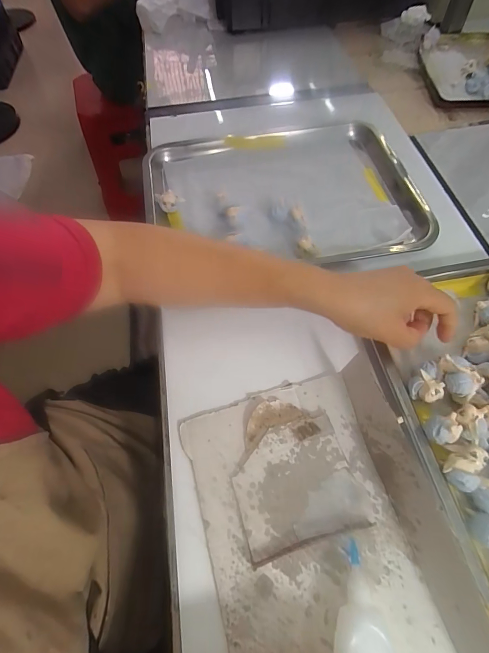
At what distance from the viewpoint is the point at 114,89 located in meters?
1.045

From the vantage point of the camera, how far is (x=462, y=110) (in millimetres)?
592

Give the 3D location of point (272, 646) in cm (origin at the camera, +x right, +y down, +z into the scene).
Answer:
(2.0, 22.9, 25.0)

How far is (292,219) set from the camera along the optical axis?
43.2 cm

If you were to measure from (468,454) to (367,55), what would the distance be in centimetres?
77.4

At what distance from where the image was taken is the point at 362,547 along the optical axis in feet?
0.908

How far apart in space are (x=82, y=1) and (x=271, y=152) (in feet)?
2.689

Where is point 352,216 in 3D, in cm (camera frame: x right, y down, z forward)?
(14.3, -14.5, 45.5)

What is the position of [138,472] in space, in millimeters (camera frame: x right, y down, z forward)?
(-120, 165, 394)

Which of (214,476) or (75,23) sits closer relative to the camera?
(214,476)

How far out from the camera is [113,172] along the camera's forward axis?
141.3cm

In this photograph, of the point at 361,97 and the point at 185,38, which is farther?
the point at 185,38

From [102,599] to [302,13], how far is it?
1.130 meters

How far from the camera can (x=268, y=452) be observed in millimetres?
311

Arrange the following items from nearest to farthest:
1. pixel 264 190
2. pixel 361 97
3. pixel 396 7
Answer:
pixel 264 190 < pixel 361 97 < pixel 396 7

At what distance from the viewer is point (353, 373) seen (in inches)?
13.13

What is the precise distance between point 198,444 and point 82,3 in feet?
3.823

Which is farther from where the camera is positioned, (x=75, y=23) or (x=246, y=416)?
(x=75, y=23)

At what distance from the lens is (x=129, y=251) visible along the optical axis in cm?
29.6

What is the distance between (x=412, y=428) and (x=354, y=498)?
8.0 cm

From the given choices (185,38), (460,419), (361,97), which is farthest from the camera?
(185,38)

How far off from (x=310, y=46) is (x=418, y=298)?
2.873 ft

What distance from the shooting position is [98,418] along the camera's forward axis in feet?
1.380
